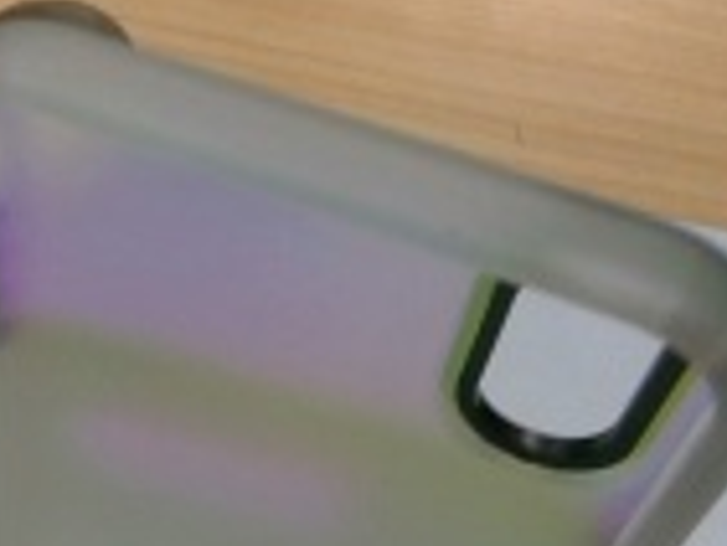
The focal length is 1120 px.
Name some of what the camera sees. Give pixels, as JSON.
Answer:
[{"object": "translucent phone case", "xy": [291, 435]}]

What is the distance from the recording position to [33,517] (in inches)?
5.63

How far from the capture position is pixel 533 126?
0.944ft

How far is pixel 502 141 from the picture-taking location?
11.22 inches

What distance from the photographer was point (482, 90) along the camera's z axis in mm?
290

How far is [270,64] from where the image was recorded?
0.941ft

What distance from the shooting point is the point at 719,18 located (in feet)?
1.009

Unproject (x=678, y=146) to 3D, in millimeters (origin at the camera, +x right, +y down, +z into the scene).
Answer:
(73, -31, 289)

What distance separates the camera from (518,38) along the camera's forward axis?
0.299 metres

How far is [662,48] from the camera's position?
0.301 m
